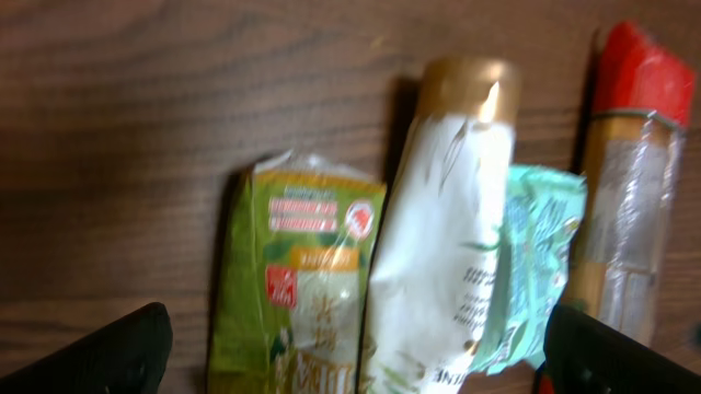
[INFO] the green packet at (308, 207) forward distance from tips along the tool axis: 1.7 inches
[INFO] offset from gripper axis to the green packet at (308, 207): left by 0.6 inches, up by 0.5 inches
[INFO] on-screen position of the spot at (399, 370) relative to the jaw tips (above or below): below
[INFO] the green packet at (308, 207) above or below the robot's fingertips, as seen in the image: above
